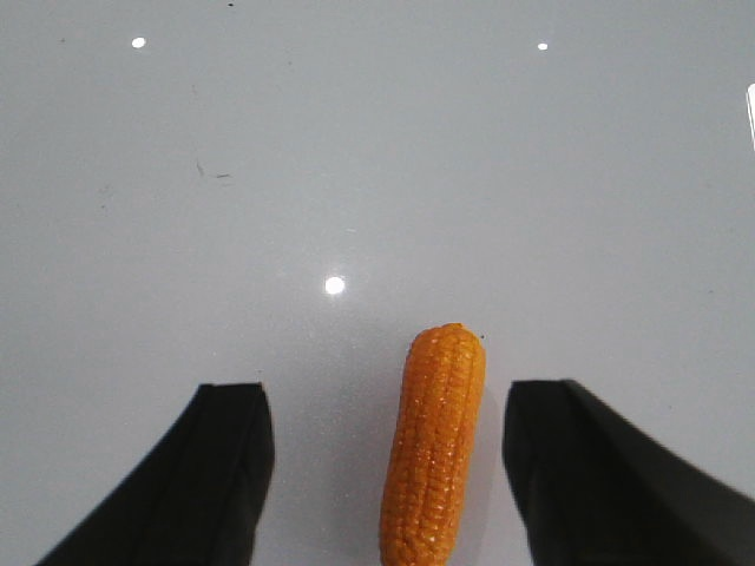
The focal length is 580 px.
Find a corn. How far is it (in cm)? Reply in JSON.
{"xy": [444, 372], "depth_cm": 30.4}
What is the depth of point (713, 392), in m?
0.334
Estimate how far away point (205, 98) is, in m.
0.505
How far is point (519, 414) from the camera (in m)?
0.105
